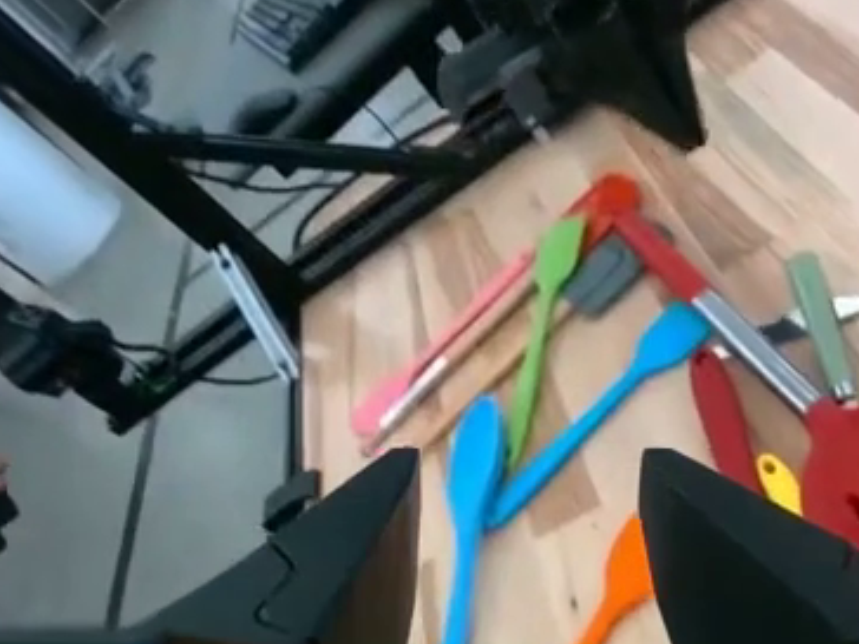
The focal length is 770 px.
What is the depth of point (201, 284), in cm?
323.0
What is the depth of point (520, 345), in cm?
56.8
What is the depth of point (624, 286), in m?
0.54
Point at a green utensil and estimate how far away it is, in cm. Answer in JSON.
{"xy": [558, 253], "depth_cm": 58.7}
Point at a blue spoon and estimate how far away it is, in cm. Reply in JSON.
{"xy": [678, 333], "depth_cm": 48.2}
